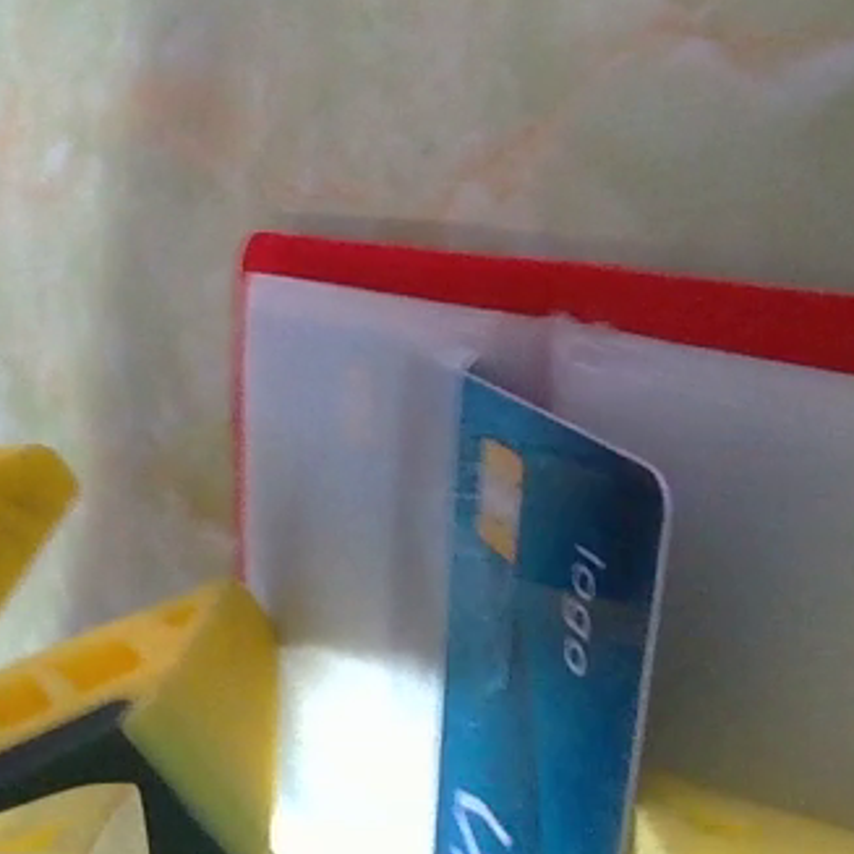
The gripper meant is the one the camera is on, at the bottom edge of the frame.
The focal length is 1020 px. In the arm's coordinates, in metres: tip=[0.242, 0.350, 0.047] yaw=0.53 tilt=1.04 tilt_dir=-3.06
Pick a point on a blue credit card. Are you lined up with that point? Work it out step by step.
Blue credit card: at (554, 743)
Spot straight below the gripper: (519, 783)
Gap right in the picture ≈ 0.004 m
Gap up in the picture ≈ 0.006 m
Picture right, in the arm's axes = (cos(yaw), sin(yaw)) = (cos(0.53), sin(0.53)) = (0.863, 0.506)
Picture up, in the arm's axes = (-sin(yaw), cos(yaw)) = (-0.506, 0.863)
Move = gap right × picture right + gap up × picture up = 0.004 × (0.863, 0.506) + 0.006 × (-0.506, 0.863) = (0.000, 0.007) m
New position = tip + move = (0.242, 0.350) + (0.000, 0.007) = (0.242, 0.357) m
Distance to move = √(0.000² + 0.007²) = 0.007 m
Lined up (within 0.02 m)? 0.007 < 0.02, so yes
